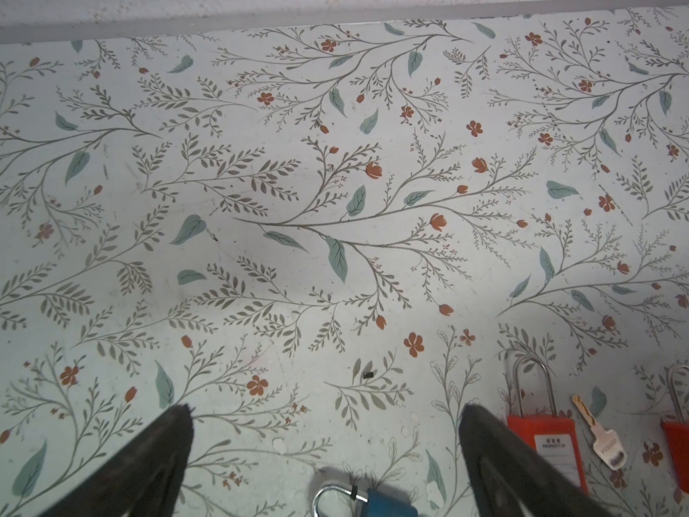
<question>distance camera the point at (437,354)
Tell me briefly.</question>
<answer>The camera depth at the point at (437,354) is 9.5 inches.</answer>
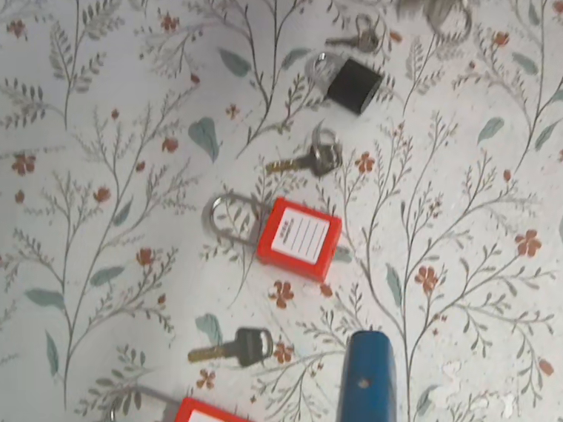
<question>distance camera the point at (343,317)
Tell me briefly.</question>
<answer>The camera depth at the point at (343,317) is 12.4 inches.</answer>
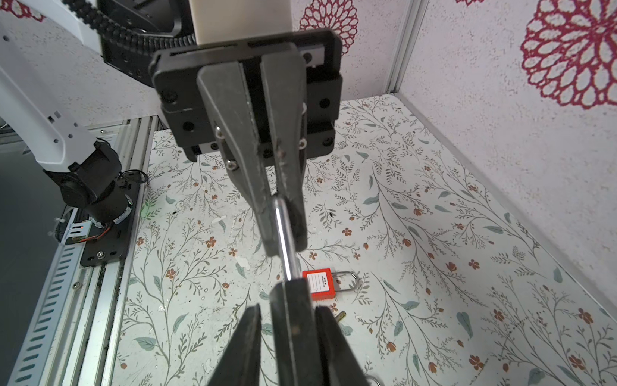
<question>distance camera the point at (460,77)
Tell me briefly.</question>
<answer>The camera depth at the point at (460,77) is 24.3 inches.</answer>
